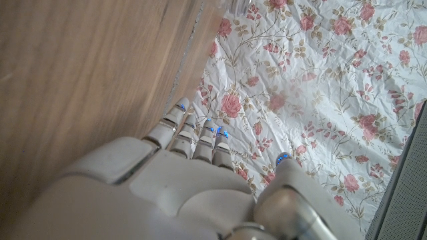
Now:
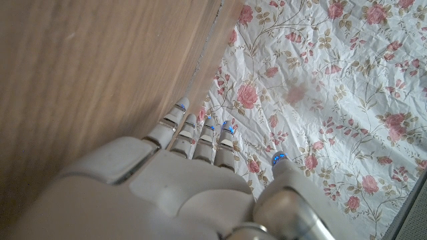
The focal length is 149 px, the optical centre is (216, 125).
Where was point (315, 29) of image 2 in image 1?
[290, 39]
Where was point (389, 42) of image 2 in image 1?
[356, 50]
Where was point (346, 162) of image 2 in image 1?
[328, 163]
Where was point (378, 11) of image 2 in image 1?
[344, 23]
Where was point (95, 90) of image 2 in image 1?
[46, 125]
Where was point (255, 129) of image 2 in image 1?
[241, 137]
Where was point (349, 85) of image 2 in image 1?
[325, 90]
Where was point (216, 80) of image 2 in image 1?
[199, 91]
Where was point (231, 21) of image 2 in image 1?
[210, 33]
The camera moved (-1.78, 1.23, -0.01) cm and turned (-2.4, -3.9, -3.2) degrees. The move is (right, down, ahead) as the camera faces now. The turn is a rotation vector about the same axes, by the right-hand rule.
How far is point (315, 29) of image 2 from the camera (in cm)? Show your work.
Match in image 1: (290, 39)
Lens distortion: small, but non-square pixels can throw off triangulation
Estimated depth: about 50.7 cm
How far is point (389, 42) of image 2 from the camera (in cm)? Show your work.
Match in image 1: (356, 50)
Lens distortion: small, but non-square pixels can throw off triangulation
Estimated depth: about 48.4 cm
